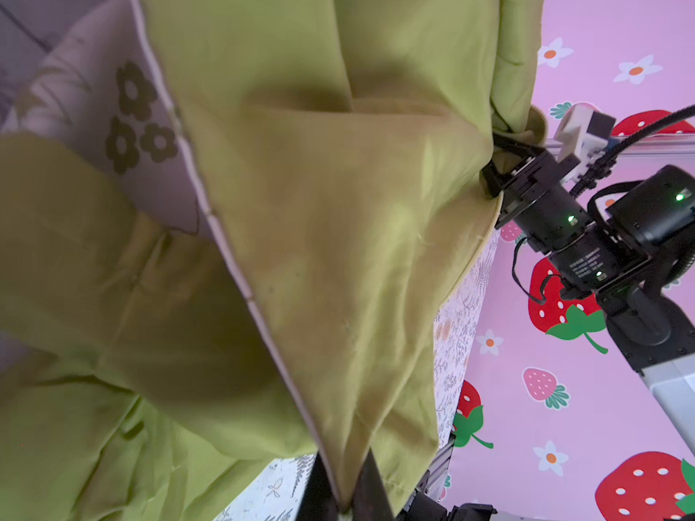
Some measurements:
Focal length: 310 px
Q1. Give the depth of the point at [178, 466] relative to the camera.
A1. Maybe 14.9 cm.

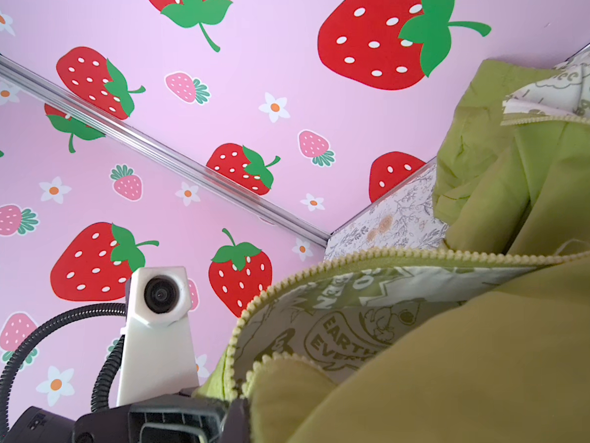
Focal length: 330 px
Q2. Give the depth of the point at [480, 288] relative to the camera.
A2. Maybe 16.5 cm.

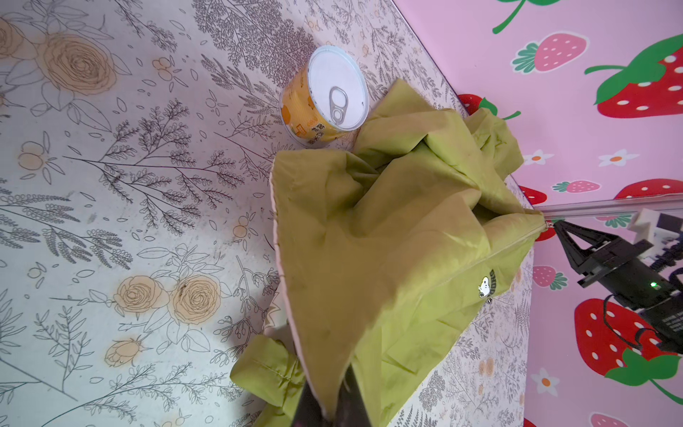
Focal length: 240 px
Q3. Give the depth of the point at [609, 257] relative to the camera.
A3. Maybe 36.3 cm.

